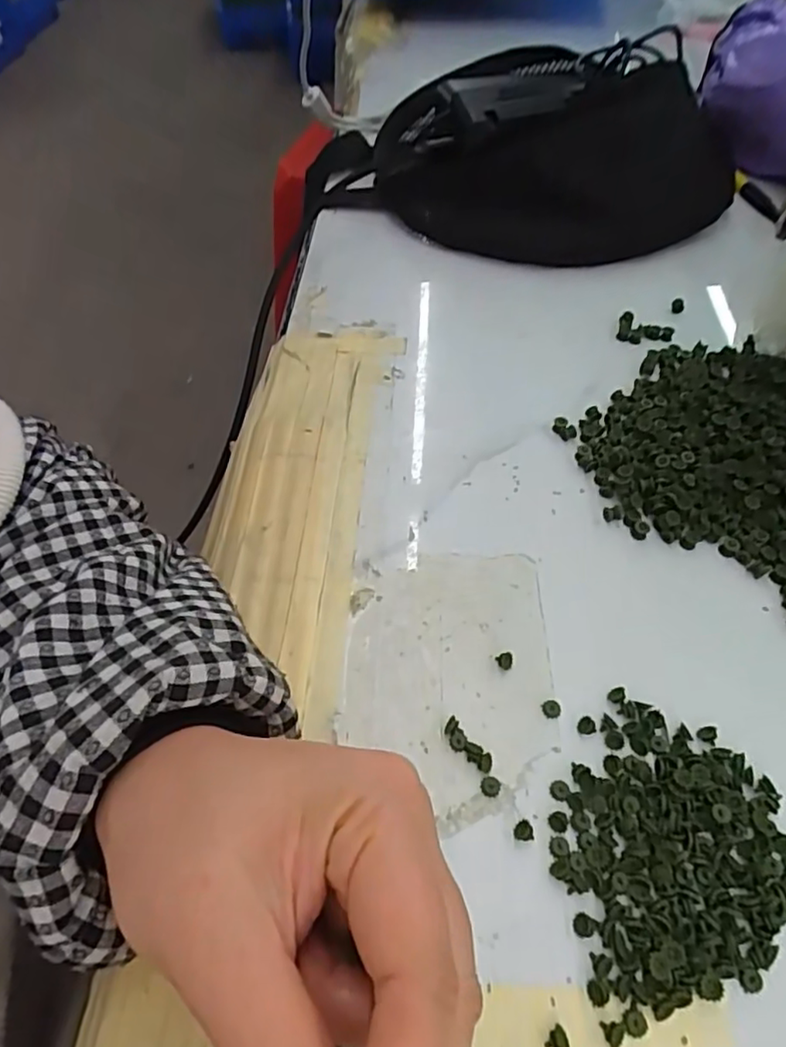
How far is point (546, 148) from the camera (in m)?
0.38
